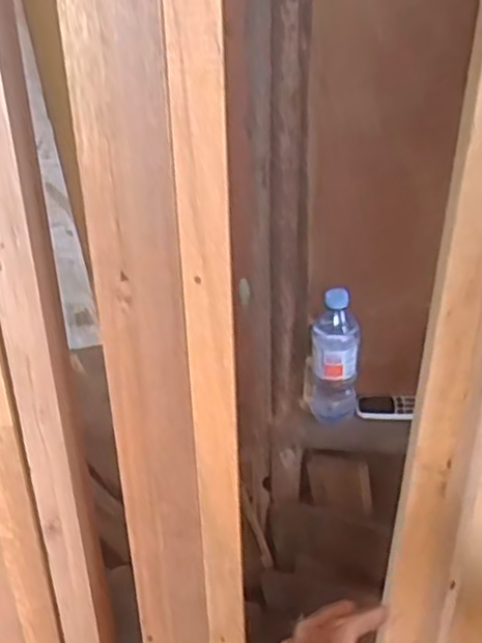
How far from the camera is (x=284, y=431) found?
117.5 centimetres

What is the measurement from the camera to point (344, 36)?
0.872 meters

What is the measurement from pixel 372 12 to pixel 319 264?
320 mm

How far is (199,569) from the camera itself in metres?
0.620

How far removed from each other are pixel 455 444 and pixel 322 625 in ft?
0.841

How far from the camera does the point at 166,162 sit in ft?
1.688

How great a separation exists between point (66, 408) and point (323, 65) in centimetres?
51.1

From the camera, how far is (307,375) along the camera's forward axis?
1.185 m

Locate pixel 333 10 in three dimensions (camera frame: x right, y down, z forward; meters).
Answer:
(0.100, -0.326, 0.862)

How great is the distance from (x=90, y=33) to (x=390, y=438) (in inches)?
31.13

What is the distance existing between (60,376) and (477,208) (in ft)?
1.260

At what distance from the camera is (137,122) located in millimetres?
511

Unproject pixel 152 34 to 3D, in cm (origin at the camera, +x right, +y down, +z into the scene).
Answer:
(-5.6, -17.2, 48.9)

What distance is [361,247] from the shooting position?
1035 mm

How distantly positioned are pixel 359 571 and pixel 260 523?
197 millimetres

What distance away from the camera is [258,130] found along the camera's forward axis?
875 millimetres

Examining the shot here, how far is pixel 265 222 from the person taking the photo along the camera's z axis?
3.126 ft

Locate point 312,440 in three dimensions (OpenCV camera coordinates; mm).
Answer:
(122, 208, 1187)
